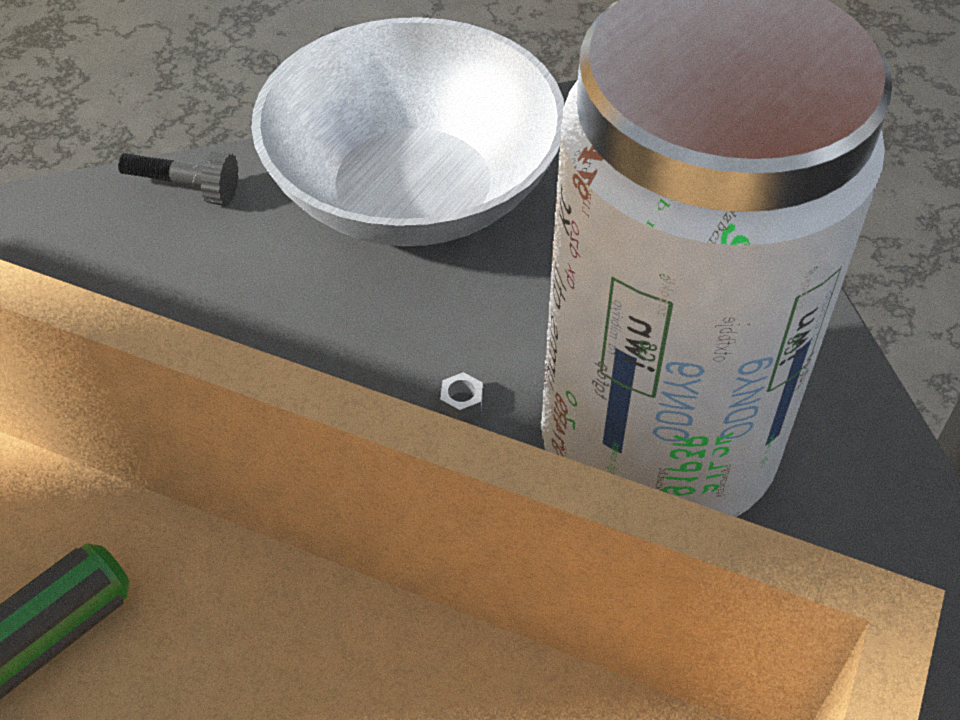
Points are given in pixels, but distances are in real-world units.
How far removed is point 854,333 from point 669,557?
0.17 meters

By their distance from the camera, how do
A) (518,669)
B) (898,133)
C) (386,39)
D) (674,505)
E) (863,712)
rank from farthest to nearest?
1. (898,133)
2. (386,39)
3. (518,669)
4. (674,505)
5. (863,712)

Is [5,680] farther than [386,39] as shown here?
No

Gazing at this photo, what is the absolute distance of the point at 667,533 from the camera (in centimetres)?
27.5

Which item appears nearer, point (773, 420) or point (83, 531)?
point (773, 420)

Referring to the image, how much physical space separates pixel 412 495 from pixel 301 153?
0.18m

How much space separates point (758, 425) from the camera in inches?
12.54

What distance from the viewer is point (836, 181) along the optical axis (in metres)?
0.26

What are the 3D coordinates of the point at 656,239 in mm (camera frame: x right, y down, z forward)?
(38, -26, 264)

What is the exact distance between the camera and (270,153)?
0.42m

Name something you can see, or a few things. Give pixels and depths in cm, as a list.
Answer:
- bowl (408, 129): 46.6 cm
- nut (461, 386): 39.1 cm

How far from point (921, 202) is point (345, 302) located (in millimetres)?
1240

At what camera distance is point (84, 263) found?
1.406 ft

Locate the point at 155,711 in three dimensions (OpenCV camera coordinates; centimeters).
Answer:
(-8.6, 9.4, 32.4)

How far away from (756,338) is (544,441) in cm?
10.1

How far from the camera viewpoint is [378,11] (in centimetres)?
173.4

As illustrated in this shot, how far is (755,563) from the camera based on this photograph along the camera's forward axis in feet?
0.89

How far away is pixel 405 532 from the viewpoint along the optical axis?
0.32 m
